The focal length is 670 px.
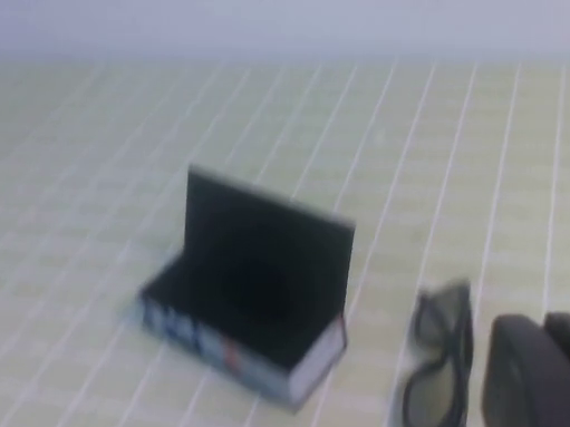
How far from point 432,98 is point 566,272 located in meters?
0.31

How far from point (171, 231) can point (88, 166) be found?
0.19m

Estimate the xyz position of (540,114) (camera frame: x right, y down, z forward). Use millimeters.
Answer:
(272, -105, 733)

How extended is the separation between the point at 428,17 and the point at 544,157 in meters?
0.24

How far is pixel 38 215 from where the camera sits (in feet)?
2.49

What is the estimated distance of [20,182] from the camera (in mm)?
821

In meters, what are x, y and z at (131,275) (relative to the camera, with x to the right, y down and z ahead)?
(-0.147, 0.060, 0.646)

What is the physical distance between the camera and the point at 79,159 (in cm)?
83.7

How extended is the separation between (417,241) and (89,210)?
0.36 meters

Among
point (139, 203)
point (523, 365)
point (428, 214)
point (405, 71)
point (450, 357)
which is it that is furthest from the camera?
point (405, 71)

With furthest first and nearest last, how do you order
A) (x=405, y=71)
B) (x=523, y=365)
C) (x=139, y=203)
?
(x=405, y=71) > (x=139, y=203) > (x=523, y=365)

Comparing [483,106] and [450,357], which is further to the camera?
[483,106]

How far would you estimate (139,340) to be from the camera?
56.9 cm

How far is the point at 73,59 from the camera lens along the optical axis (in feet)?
3.41

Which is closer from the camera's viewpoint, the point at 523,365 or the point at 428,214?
the point at 523,365

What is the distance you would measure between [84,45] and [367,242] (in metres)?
0.61

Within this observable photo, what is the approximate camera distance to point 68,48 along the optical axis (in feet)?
3.38

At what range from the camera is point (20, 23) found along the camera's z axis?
102.8cm

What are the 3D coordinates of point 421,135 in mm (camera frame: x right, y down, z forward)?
(148, -85, 745)

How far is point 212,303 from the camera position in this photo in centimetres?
53.6

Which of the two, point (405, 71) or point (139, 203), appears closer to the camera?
point (139, 203)

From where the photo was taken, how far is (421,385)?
1.579 feet

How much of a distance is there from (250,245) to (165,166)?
293 mm
